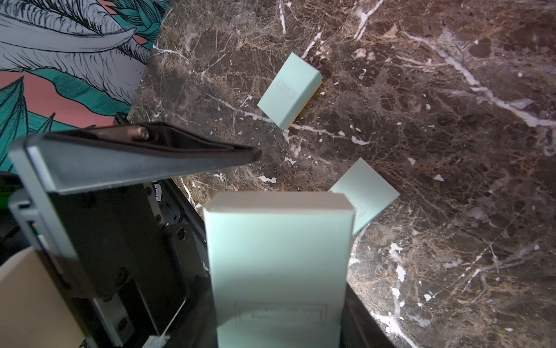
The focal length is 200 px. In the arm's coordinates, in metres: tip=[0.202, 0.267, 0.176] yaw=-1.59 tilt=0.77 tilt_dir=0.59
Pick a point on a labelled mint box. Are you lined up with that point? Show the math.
Labelled mint box: at (369, 192)
Going straight down, the gripper lands at: (276, 290)
Offset right in the picture ~ 0.035 m
Offset up in the picture ~ 0.053 m
Picture right, in the arm's axes = (cos(yaw), sin(yaw)) = (cos(-1.59), sin(-1.59)) = (-0.019, -1.000)
Picture up, in the arm's axes = (-sin(yaw), cos(yaw)) = (1.000, -0.019)
Move = offset right * picture right + offset up * picture up = 0.035 * (-0.019, -1.000) + 0.053 * (1.000, -0.019) = (0.052, -0.036) m
New position = tip + move = (0.202, 0.267) + (0.052, -0.036) = (0.254, 0.231) m
Distance to move = sqrt(0.052**2 + (-0.036)**2) = 0.063 m
Lined up (within 0.02 m)? 0.063 >= 0.02, so no
